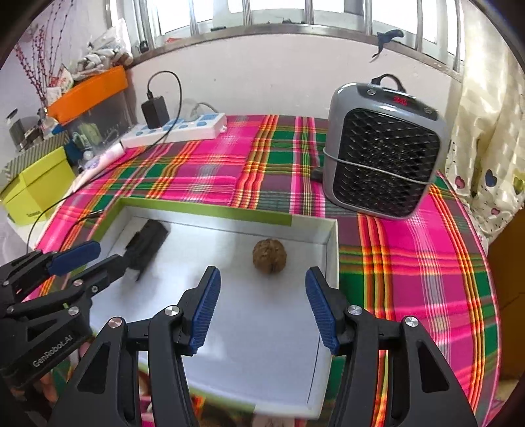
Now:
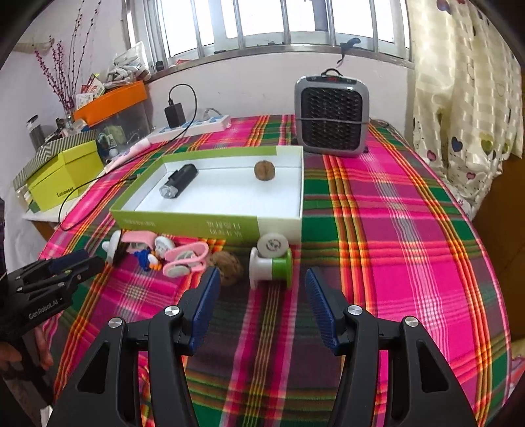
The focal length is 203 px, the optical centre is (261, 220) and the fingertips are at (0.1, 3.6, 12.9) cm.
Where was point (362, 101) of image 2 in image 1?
[439, 149]
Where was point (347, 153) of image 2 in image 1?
[394, 219]
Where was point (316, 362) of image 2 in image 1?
out of view
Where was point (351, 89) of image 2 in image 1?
[427, 126]
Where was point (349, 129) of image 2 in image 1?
[409, 190]
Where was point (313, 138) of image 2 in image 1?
[352, 193]
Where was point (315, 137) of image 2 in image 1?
[355, 192]
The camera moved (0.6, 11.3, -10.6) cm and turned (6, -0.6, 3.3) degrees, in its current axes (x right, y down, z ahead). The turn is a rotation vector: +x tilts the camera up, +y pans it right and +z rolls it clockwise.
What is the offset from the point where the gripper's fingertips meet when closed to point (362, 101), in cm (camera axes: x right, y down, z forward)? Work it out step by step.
In image 1: (439, 149)
Lens distortion: too large to triangulate
Depth by eye: about 22.4 cm
Right of the camera: about 14.4 cm
Down from the camera: about -16.8 cm
From the fingertips = (right, down, depth) - fingertips = (14.4, -16.8, 22.4) - (0.1, 3.6, 12.9) = (14.3, -20.4, 9.5) cm
Between the fingers? no
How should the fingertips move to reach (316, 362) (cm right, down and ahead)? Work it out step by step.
In image 1: out of view, so can't triangulate
Depth by eye: about 11.0 cm
Right of the camera: about 3.8 cm
Down from the camera: about 9.7 cm
From the fingertips = (right, down, depth) - fingertips = (3.8, 9.7, 11.0) - (0.1, 3.6, 12.9) = (3.7, 6.1, -1.9) cm
Between the fingers? no
